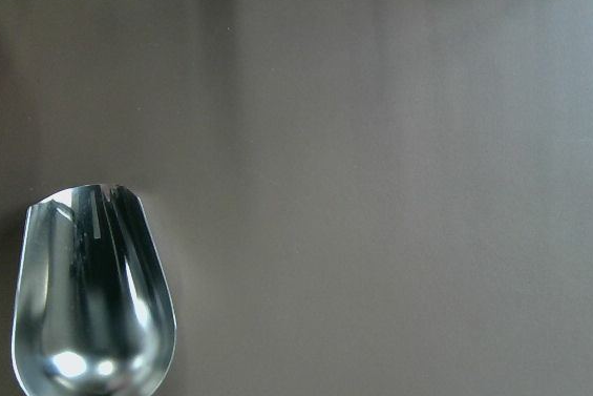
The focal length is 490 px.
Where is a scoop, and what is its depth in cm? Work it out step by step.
Position in the image: (93, 339)
Edges: (13, 316), (174, 329)
Size in pixels = sqrt((174 - 13)^2 + (329 - 316)^2) = 162 px
True size: about 9.6 cm
Depth = focal length * true size / size in pixels = 490 * 9.6 / 162 = 29.0 cm
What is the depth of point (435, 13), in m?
0.360
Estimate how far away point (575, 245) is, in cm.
38.1
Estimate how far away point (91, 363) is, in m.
0.305
